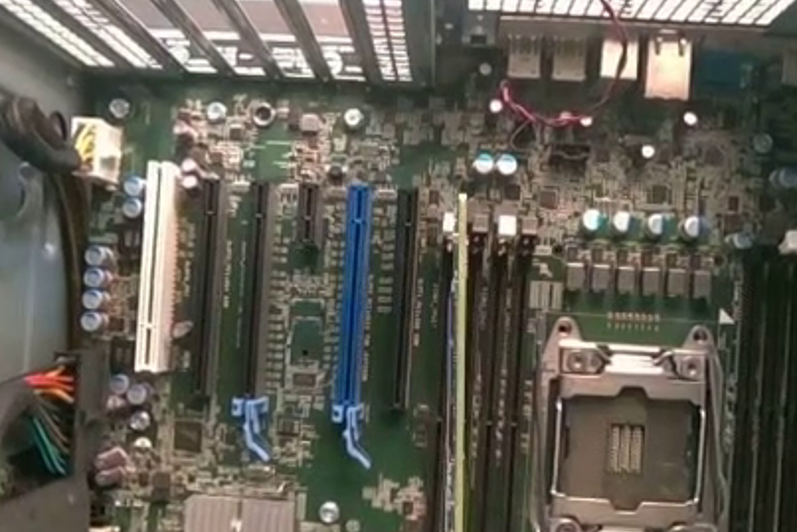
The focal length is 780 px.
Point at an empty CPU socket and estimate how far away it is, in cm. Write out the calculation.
Pixel: (621, 445)
Opposite edges: (537, 440), (715, 445)
Apparent size = sqrt((715 - 537)**2 + (445 - 440)**2) = 178 px
Physical size ~ 7.3 cm
Depth = focal length * physical size / apparent size = 780 * 7.3 / 178 = 32.0 cm
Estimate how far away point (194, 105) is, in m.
0.331
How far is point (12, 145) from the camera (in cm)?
26.9
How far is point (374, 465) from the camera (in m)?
0.327
